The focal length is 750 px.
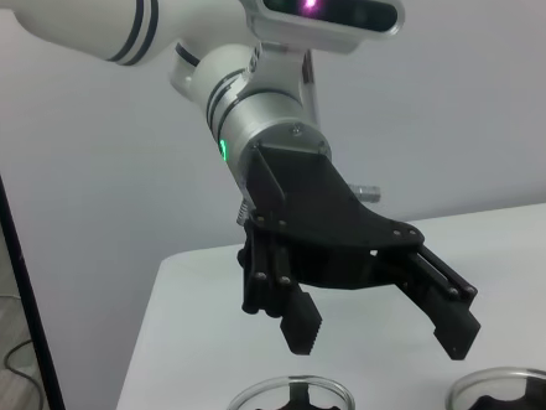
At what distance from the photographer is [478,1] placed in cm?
76.0

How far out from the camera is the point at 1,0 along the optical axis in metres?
0.432

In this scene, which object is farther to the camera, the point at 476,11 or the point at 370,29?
the point at 476,11

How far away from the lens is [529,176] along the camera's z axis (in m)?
0.820

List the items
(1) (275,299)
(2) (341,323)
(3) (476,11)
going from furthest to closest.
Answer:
(3) (476,11) > (2) (341,323) > (1) (275,299)

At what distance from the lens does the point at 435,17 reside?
30.15 inches

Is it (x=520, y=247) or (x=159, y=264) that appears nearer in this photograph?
(x=520, y=247)

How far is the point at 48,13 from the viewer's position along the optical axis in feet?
1.499

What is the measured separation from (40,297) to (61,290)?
0.028 meters

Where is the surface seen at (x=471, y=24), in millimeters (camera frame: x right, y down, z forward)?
(200, -183, 767)

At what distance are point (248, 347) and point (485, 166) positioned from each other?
364 millimetres

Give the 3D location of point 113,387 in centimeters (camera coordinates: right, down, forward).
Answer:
(-20.4, 23.2, 95.5)

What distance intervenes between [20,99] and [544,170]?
57.5 cm

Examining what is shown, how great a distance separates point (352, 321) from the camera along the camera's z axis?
2.022ft

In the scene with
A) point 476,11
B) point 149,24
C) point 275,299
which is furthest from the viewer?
point 476,11

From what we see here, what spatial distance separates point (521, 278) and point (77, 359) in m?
0.562

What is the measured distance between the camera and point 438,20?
76.6cm

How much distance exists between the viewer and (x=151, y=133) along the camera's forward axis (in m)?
0.832

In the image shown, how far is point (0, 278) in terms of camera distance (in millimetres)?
2976

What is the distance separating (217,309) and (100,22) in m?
0.299

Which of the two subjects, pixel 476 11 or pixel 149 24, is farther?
pixel 476 11

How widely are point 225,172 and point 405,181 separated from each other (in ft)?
0.654

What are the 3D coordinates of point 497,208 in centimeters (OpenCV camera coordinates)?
(24.6, 0.4, 83.3)
